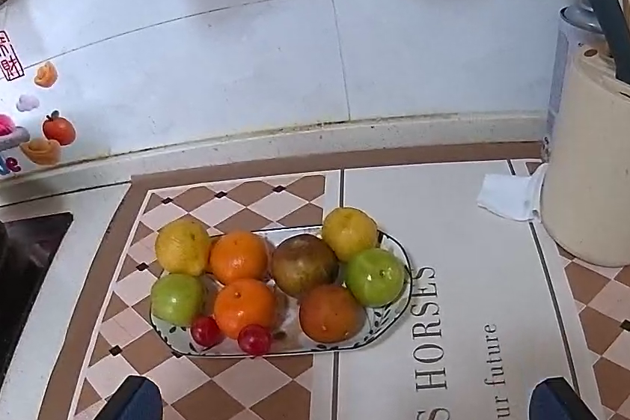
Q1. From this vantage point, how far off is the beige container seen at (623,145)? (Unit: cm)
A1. 35.6 centimeters

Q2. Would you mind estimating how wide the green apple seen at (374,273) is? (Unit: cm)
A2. 5.6 centimeters

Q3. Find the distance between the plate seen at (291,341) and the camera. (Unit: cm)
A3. 44.6 centimeters

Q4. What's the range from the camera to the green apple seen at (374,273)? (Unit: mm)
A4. 422 millimeters

